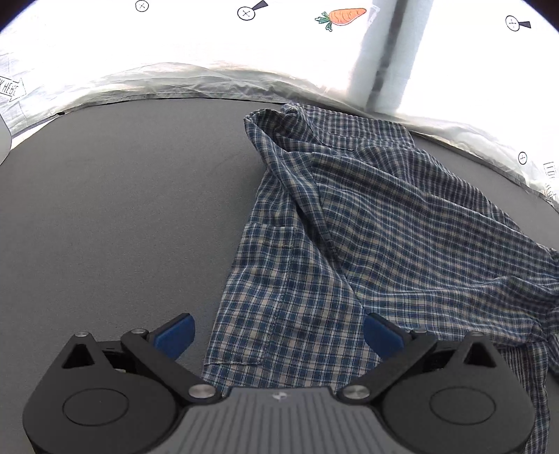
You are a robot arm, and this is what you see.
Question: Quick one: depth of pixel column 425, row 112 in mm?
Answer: 334

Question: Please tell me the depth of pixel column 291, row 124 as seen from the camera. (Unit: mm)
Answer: 269

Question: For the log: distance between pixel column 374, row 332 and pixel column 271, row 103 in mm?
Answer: 378

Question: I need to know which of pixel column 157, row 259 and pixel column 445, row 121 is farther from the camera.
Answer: pixel column 445, row 121

